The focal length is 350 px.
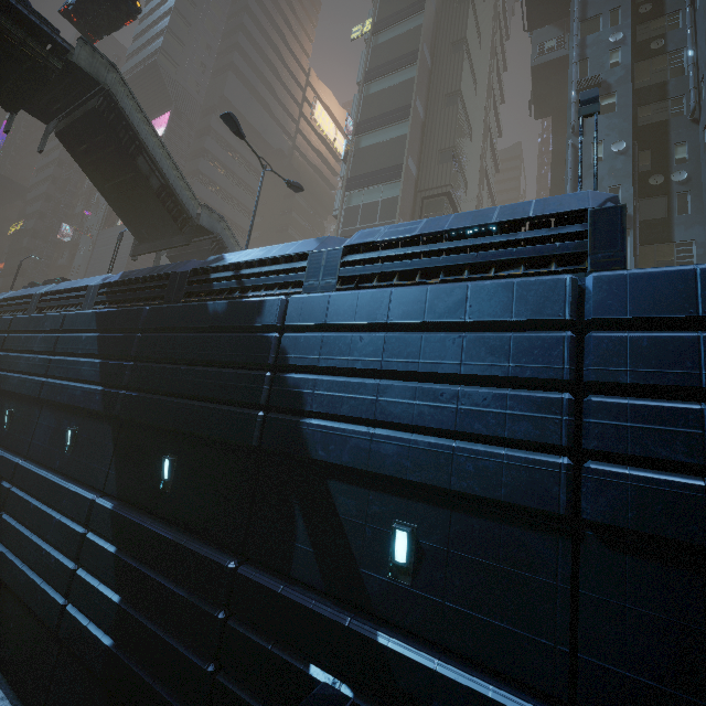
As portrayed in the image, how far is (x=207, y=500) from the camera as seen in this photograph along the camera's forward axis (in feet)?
27.7

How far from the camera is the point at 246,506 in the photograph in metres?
7.81

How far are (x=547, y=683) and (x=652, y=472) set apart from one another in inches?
122

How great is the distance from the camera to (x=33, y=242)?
51.7 metres

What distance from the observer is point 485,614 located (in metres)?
5.16

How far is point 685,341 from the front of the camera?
4.64 metres

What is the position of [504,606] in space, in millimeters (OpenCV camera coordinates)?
(2182, 3642, 5078)

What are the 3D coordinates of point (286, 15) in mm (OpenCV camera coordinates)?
(-9689, -48928, 51250)

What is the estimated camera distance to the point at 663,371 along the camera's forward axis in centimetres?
468

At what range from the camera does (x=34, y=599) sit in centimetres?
1063

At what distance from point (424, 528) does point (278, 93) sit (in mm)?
60677

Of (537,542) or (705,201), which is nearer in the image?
(537,542)

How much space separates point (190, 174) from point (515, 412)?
158ft

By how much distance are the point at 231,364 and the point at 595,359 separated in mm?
7673

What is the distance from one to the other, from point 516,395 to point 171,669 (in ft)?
29.5

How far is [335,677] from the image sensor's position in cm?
588

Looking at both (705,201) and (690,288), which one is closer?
(690,288)

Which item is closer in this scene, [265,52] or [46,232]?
[265,52]

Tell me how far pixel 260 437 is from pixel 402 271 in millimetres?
4860

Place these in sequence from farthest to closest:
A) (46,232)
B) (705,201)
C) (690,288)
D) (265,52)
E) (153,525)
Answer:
(46,232) → (265,52) → (705,201) → (153,525) → (690,288)

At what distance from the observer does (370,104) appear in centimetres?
3344

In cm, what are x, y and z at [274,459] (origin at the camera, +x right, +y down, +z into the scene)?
(-173, 234, 776)

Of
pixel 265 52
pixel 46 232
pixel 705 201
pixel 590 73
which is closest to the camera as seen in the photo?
pixel 705 201
